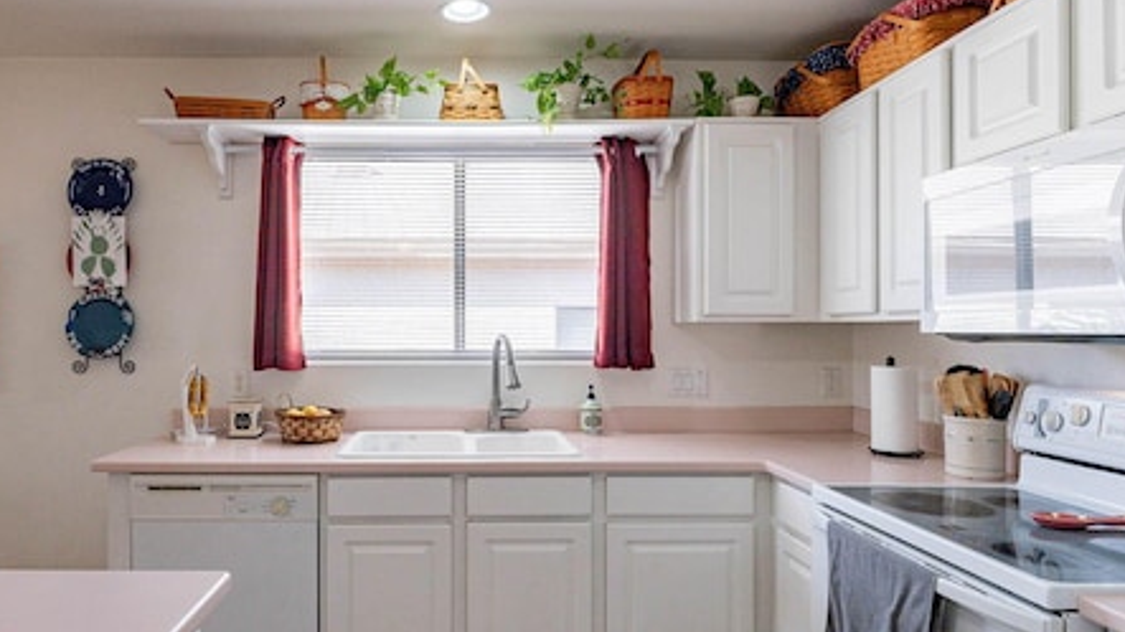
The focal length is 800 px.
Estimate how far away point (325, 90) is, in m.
2.951
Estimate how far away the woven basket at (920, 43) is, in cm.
226.8
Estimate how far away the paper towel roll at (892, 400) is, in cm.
251.4
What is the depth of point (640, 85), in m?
2.947
